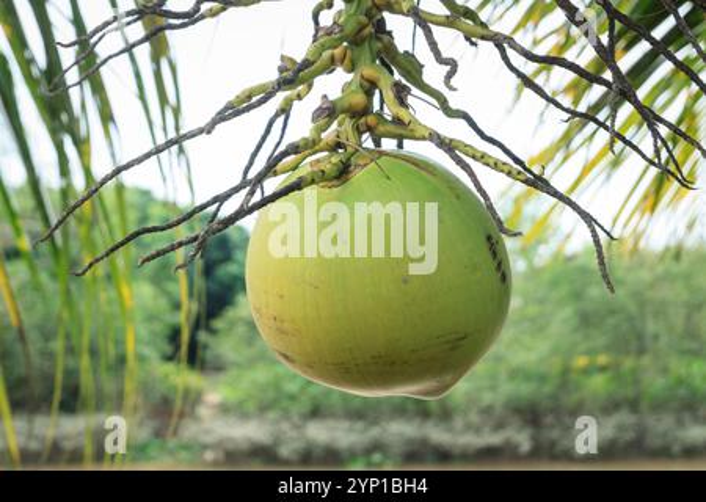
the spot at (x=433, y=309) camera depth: 1107 millimeters
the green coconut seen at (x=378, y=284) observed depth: 1099 millimeters
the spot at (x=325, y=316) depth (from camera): 1110 millimeters
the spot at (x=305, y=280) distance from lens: 1112 millimeters
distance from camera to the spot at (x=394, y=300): 1100 millimeters
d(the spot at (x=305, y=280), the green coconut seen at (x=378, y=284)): 54 millimeters
